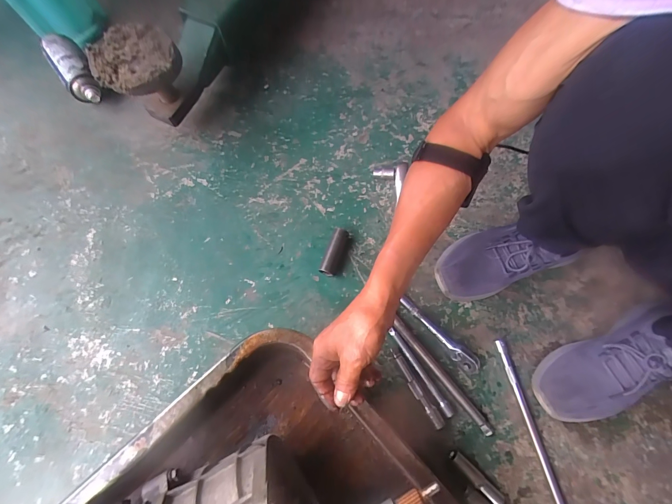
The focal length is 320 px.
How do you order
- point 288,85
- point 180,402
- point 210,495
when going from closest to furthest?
point 210,495
point 180,402
point 288,85

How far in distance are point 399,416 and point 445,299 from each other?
0.638ft

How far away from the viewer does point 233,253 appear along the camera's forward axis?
54.3 cm

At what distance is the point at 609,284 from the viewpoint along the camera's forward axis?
0.54 m

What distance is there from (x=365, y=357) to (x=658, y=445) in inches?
19.57

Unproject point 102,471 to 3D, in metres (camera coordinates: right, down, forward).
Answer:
(-0.258, 0.243, 0.351)

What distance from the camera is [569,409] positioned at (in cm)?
44.7

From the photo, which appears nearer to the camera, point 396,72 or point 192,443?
point 192,443

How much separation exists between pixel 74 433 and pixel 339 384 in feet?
1.36

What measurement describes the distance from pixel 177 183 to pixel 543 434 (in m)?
0.72

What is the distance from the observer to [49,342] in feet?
1.61

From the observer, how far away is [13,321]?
497 mm

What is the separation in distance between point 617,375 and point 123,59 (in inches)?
32.72

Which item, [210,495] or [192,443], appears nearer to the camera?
[210,495]

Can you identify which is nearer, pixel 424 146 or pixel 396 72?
pixel 424 146

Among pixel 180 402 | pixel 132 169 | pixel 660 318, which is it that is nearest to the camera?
pixel 180 402

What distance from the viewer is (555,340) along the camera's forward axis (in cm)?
51.1

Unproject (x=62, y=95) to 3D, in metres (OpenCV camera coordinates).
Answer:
(-0.535, -0.306, 0.620)

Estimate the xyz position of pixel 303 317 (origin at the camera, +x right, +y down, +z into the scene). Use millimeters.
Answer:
(-53, 106, 515)

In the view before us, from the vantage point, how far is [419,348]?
0.49 meters

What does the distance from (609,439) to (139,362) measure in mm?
706

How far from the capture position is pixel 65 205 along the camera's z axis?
56.2 centimetres

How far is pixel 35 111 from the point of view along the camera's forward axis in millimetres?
617
